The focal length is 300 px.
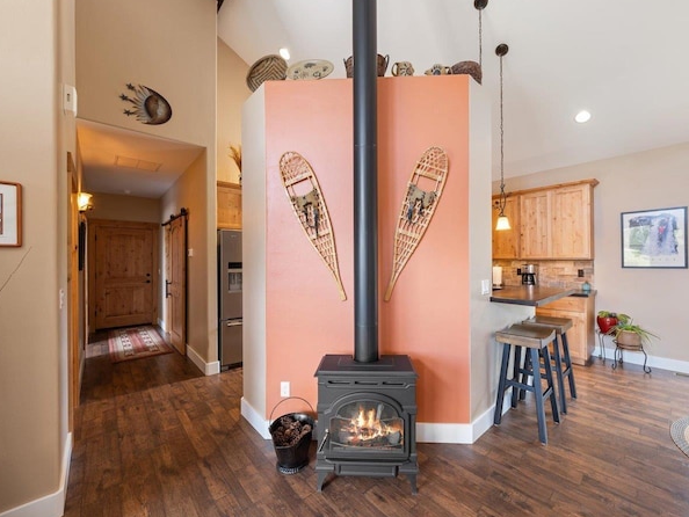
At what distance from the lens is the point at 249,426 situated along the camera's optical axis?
8.31 feet

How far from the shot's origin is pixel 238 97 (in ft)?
16.5

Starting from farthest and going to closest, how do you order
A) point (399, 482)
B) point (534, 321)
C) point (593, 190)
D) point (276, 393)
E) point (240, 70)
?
point (240, 70), point (593, 190), point (534, 321), point (276, 393), point (399, 482)

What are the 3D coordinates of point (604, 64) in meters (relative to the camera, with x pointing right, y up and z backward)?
(2.65, 1.97, -2.99)

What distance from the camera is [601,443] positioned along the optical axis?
7.05 feet

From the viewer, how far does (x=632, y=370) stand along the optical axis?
354 centimetres

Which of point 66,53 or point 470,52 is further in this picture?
point 470,52

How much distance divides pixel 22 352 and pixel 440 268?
2457mm

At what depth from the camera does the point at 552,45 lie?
118 inches

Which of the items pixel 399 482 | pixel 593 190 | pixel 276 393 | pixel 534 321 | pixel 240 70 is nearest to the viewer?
pixel 399 482

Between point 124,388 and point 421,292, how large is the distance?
131 inches

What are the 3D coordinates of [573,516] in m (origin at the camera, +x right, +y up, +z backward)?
(1.22, -1.37, -1.54)

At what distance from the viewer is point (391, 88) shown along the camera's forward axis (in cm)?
224

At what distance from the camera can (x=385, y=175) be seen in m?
2.25

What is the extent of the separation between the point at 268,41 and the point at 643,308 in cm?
621

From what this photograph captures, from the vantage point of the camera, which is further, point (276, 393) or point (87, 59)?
point (87, 59)

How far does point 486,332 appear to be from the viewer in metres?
2.40

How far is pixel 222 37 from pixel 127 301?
5169mm

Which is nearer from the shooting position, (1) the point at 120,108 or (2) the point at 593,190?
(1) the point at 120,108

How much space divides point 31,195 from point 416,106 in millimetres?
2369

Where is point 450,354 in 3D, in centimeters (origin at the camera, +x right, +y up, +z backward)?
(79, -72, -221)

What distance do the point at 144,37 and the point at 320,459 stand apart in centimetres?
441

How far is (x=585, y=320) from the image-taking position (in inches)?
146
